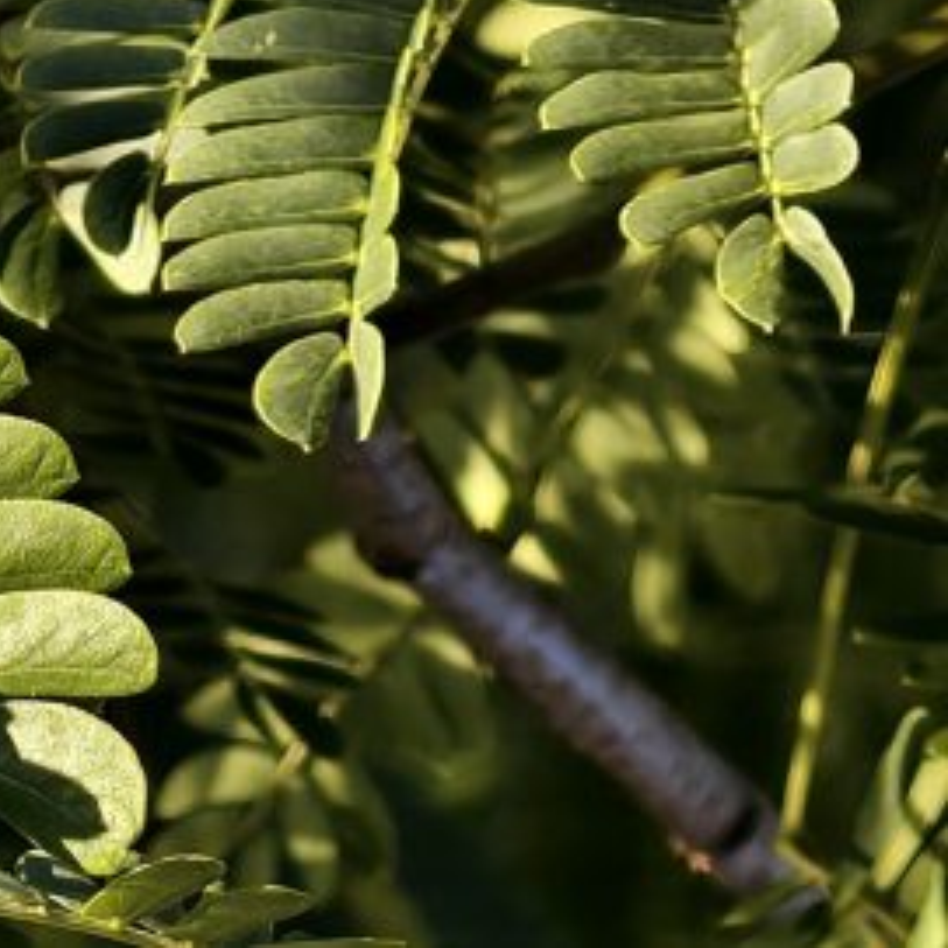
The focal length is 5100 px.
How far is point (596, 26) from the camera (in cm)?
74.4
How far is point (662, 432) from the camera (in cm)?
107.2
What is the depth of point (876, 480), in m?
0.94
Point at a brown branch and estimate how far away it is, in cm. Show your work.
Location: (554, 662)
Opposite edges: (334, 442), (806, 904)
Size in pixels = sqrt((806 - 334)**2 + (904 - 442)**2) = 660 px
Real size ~ 13.0 cm
Depth = focal length * real size / size in pixels = 5100 * 13.0 / 660 = 100.5 cm
